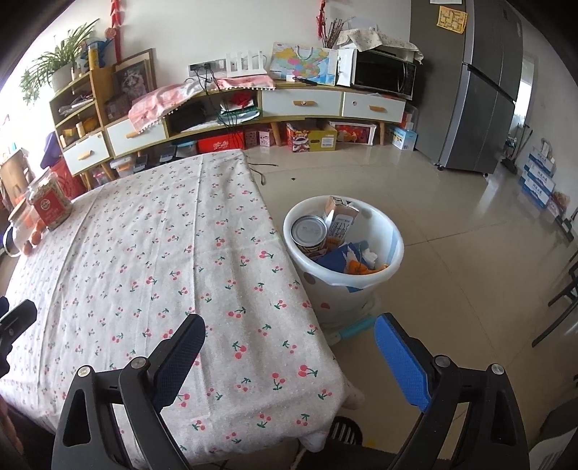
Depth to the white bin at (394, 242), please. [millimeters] 330 millimeters.
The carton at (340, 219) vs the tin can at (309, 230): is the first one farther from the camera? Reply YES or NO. YES.
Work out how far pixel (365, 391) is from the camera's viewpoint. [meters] 0.435 meters.
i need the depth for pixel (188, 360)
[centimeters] 8.3 centimeters.
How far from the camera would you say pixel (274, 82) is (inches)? 38.1 inches.
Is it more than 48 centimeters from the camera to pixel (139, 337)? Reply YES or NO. NO.
